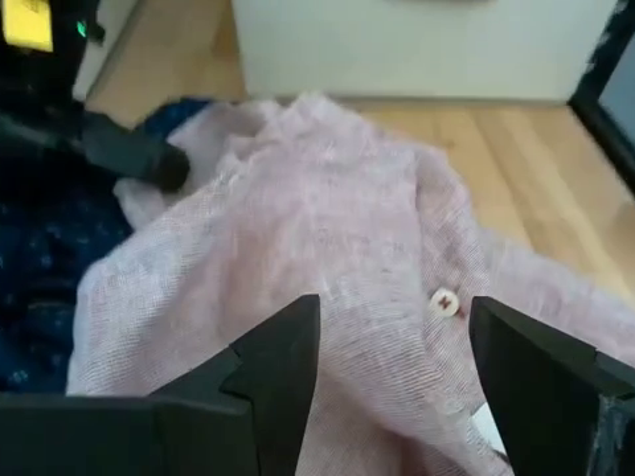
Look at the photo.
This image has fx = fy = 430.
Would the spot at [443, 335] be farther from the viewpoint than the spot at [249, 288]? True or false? true
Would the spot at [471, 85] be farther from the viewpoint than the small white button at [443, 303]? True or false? true
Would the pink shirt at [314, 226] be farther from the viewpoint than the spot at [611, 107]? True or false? false
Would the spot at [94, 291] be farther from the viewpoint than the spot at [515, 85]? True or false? false
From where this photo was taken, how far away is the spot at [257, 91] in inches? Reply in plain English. Depth: 13.9 in.
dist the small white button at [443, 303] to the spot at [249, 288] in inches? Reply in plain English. I get 3.6 in.
